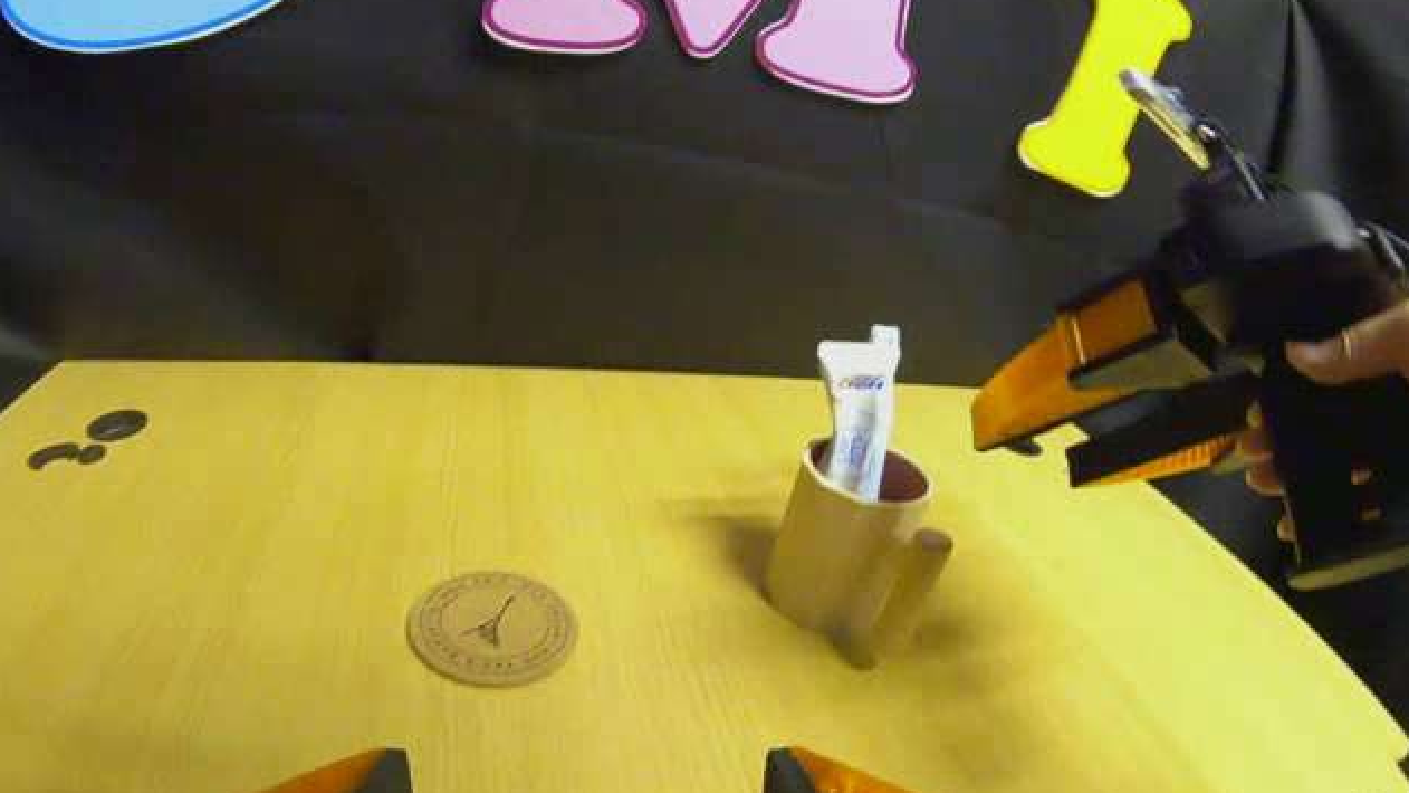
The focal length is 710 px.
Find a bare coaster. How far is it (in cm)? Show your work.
Pixel: (492, 624)
Endpoints: (407, 628), (577, 628)
Size in pixels = 577 - 407 = 170 px
Actual size ≈ 9.1 cm
Depth = focal length × actual size / size in pixels = 710 × 9.1 / 170 = 38.0 cm
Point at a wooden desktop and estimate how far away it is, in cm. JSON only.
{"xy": [110, 675], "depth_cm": 28.5}
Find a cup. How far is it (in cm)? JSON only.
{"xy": [842, 548], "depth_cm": 36.2}
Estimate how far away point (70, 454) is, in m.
0.439
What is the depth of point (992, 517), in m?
0.504
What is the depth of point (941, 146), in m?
0.541
